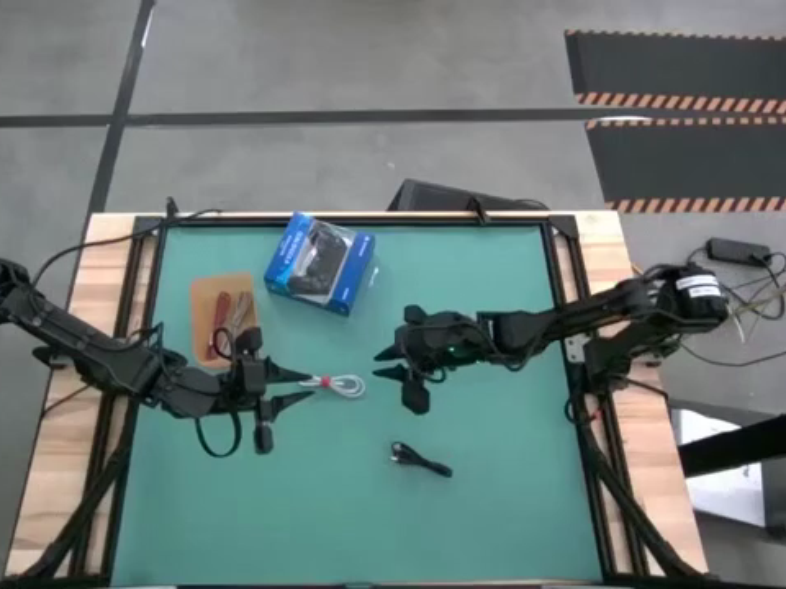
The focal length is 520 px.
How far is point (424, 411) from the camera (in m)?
0.841
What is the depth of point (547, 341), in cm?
77.9
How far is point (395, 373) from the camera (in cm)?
86.9
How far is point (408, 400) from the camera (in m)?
0.819
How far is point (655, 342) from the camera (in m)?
0.797
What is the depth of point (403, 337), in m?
0.822
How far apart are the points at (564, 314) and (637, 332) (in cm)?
15.5
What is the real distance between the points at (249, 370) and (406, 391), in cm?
26.2
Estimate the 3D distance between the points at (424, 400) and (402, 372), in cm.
5.9
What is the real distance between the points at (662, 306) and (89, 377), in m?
0.910
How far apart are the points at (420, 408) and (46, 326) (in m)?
0.550
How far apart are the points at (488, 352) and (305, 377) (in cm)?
28.0
